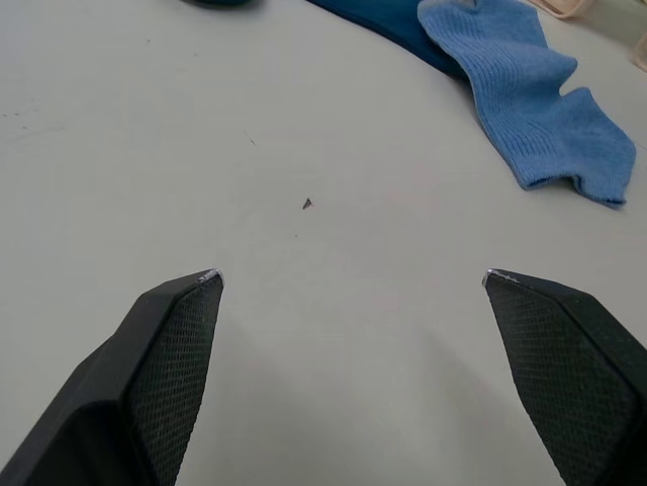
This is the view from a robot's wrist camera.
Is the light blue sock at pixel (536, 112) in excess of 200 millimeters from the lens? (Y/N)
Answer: Y.
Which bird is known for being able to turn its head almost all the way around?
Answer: The owl
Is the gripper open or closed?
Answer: Open
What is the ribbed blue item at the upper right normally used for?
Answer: It is worn on the foot to keep it warm and comfortable.
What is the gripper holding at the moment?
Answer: Nothing
